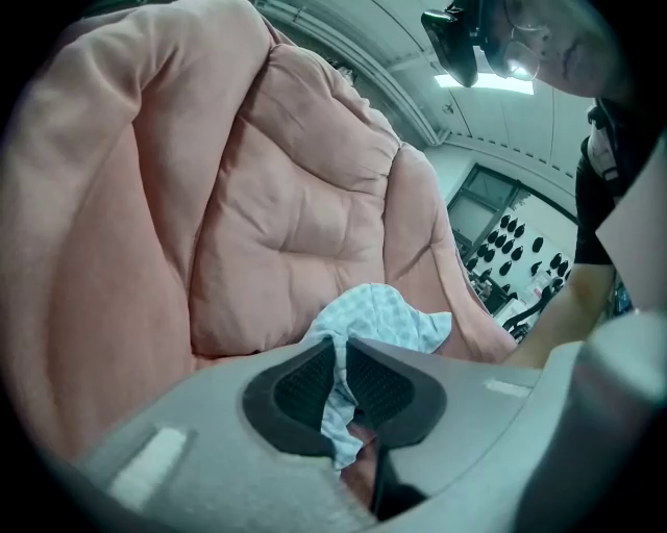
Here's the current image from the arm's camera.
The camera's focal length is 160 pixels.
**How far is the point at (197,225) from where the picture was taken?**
4.9 inches

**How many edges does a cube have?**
Twelve edges

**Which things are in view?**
A pink cushioned chair, a pale blue checked cloth, a person, gripper jaws, a ceiling light and dark objects on a far wall.

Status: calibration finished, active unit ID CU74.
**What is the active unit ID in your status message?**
CU74

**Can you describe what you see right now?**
My gripper is holding a light blue patterned cloth in front of a padded pink chair, while a person wearing headgear leans in from the right.

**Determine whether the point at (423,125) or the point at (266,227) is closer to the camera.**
The point at (266,227)

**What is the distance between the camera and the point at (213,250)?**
6.0 inches

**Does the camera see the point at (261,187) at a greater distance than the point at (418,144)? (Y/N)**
N

